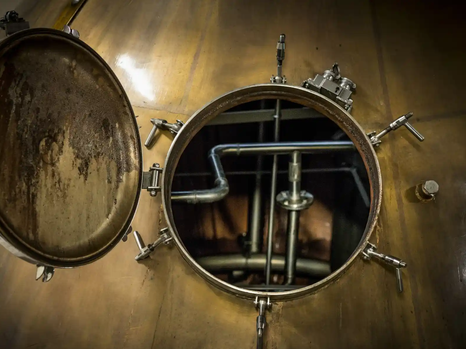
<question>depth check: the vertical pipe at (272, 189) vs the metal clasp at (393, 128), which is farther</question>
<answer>the vertical pipe</answer>
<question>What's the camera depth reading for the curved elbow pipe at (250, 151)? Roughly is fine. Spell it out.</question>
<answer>one hundred sixty-nine centimetres</answer>
